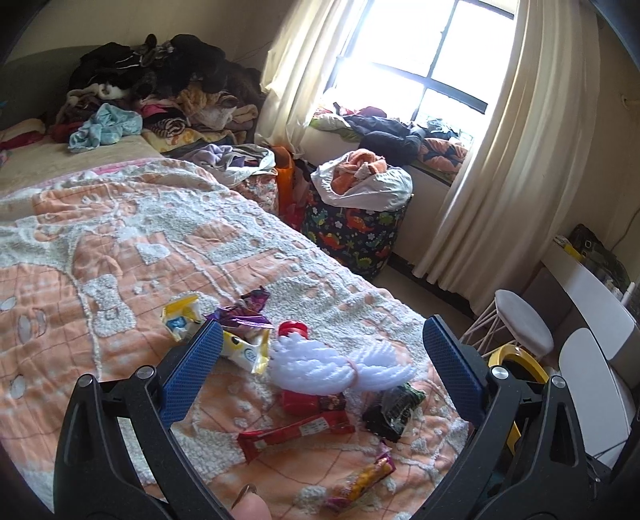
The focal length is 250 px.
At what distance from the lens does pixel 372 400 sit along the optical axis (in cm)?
21.9

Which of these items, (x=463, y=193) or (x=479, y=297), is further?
(x=479, y=297)

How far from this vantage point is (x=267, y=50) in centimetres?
137.5

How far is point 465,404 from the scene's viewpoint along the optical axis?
6.5cm

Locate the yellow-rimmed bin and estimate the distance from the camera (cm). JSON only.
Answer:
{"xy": [518, 358], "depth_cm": 31.8}

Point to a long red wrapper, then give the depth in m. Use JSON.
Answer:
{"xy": [296, 434], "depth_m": 0.150}

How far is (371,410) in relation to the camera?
0.635 feet

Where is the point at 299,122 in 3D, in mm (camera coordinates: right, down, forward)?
(-138, -893, 1484)

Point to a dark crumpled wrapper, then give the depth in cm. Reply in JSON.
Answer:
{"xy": [394, 408], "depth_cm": 19.8}

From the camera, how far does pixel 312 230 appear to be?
1291 mm

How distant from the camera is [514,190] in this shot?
3.178 feet

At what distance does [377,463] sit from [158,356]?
204mm

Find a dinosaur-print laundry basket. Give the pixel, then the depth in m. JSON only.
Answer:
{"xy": [354, 234], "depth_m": 1.154}

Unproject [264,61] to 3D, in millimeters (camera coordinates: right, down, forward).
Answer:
(-423, -1483, 1418)

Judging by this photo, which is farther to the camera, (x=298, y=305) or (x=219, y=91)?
(x=219, y=91)

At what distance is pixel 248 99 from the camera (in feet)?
4.676

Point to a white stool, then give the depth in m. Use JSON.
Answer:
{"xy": [520, 324], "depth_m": 0.619}

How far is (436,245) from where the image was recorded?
1224 mm

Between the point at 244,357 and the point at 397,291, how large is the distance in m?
1.286

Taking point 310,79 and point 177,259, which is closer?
point 177,259

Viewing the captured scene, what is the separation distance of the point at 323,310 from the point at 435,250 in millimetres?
1116

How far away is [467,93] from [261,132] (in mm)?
1739
